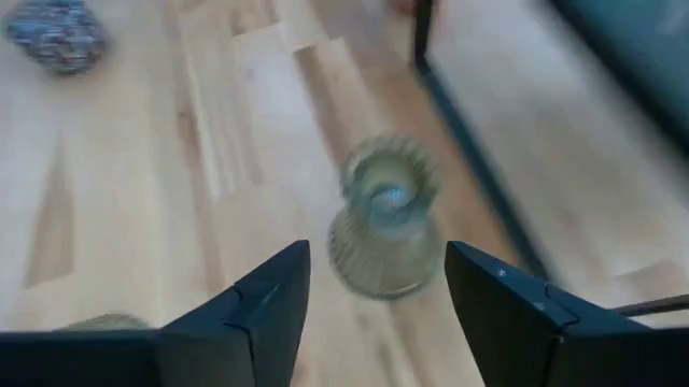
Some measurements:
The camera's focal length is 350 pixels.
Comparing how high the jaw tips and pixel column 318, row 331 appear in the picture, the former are higher.
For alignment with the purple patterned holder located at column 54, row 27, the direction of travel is left.
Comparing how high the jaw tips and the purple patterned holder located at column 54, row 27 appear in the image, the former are lower.
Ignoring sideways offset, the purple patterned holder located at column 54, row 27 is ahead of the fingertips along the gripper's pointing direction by 200 mm.
